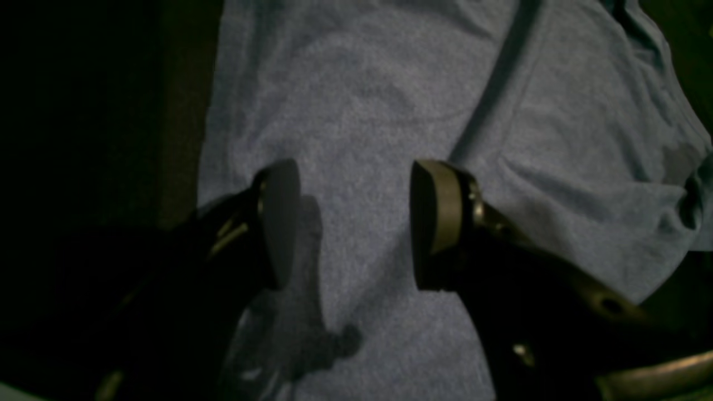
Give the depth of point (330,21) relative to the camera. around 218 mm
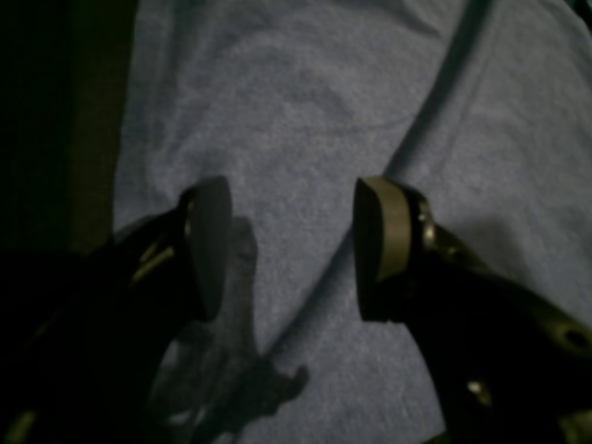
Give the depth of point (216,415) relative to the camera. around 153 mm
